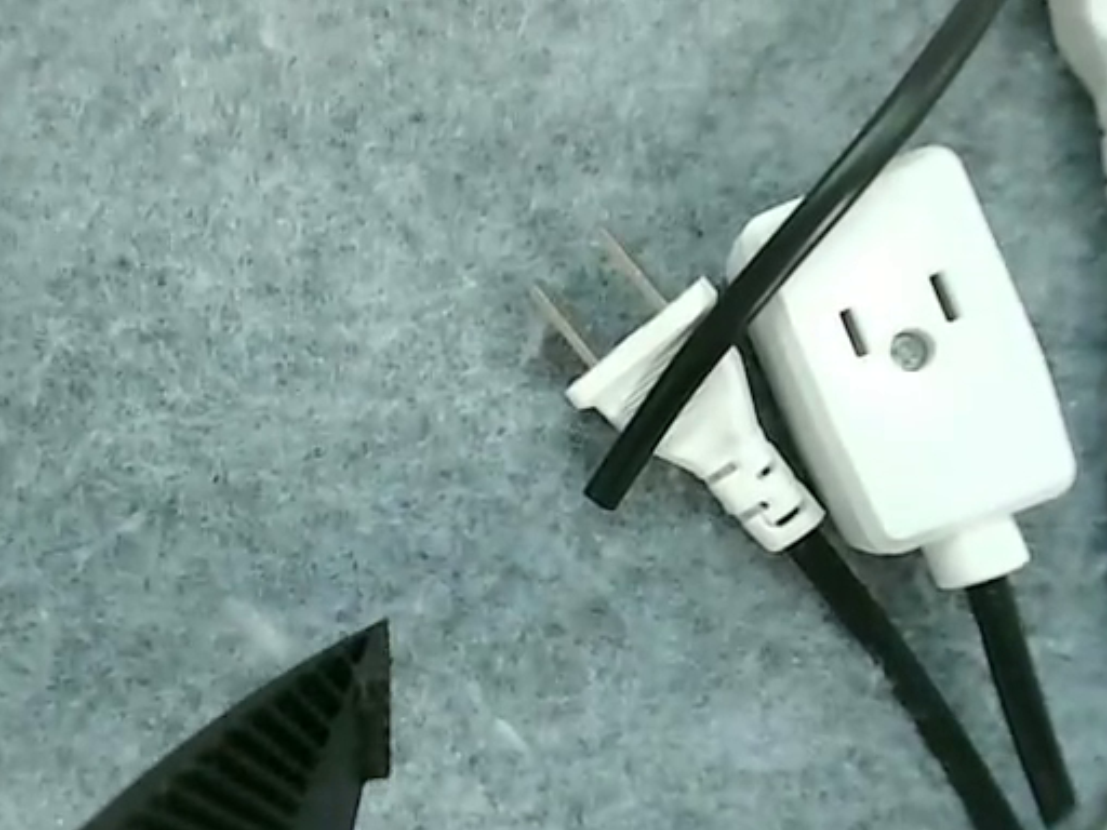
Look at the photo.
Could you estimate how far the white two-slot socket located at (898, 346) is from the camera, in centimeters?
13.0 centimeters from the camera.
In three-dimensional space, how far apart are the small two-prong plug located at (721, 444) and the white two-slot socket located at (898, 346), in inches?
Roughly 1.0 inches in a straight line.
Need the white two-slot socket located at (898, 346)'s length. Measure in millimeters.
Best guess, 51 millimeters.
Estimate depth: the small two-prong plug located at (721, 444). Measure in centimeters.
13.8 centimeters from the camera.
